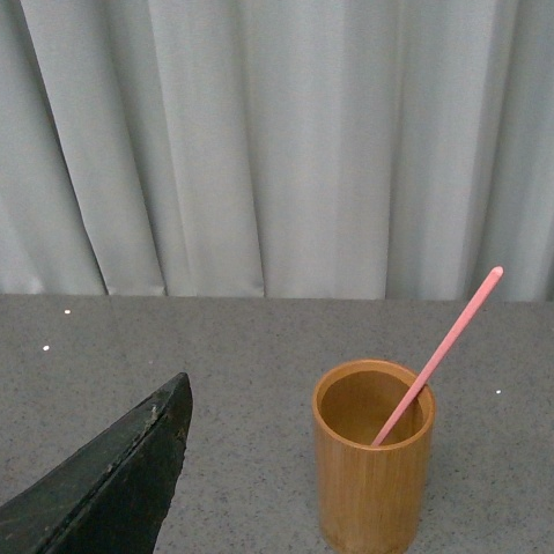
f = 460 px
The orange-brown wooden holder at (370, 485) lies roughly 22 cm from the fingertips.
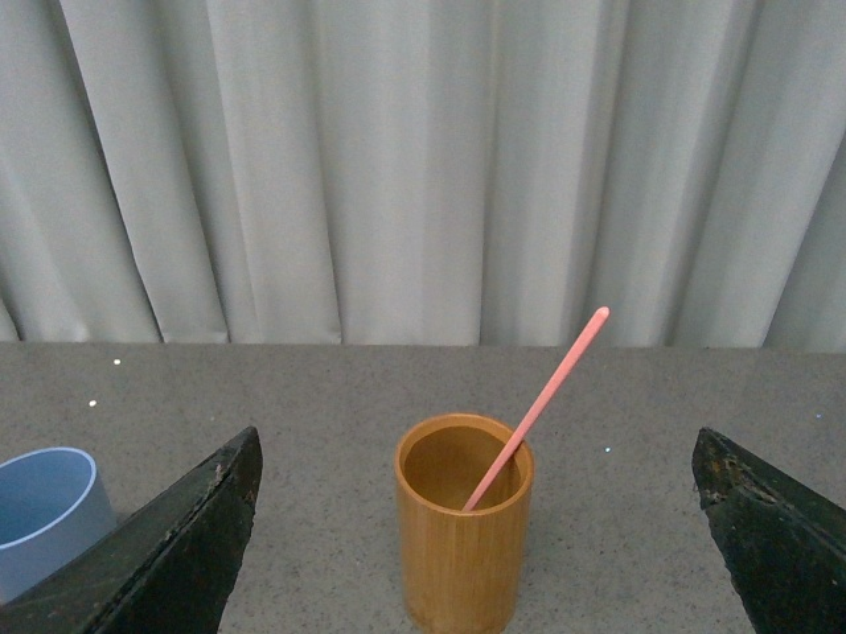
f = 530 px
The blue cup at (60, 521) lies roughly 32 cm from the fingertips.
